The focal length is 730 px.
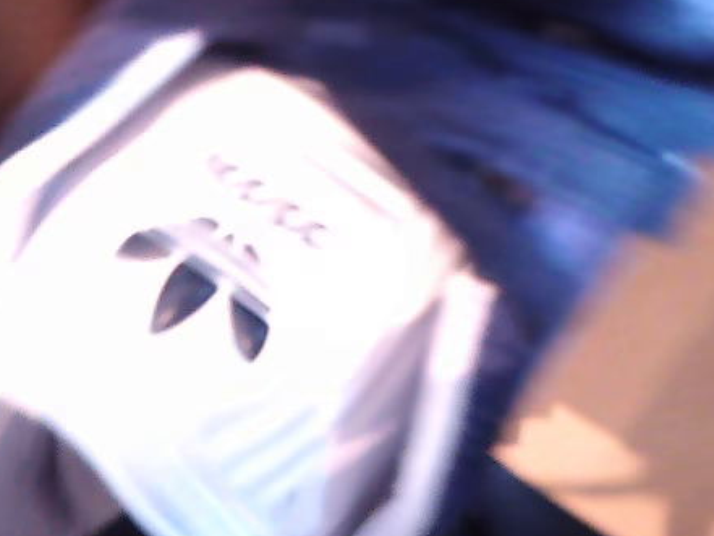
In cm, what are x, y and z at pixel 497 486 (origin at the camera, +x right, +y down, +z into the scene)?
(1.8, 2.7, 9.3)

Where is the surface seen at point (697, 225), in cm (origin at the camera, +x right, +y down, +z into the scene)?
(6.8, -0.9, 15.1)

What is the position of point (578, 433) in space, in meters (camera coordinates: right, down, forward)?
(0.049, 0.037, 0.167)

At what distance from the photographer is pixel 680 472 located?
16.4cm

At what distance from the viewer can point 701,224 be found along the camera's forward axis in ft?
0.49

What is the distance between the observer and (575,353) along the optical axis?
6.39 inches

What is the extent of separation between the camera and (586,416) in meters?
0.17

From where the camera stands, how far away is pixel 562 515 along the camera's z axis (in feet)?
0.29

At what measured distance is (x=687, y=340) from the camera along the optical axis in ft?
0.51

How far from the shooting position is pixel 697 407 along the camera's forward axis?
0.16 meters

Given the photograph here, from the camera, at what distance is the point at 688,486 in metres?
0.16

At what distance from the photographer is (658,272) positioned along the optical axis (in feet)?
0.51
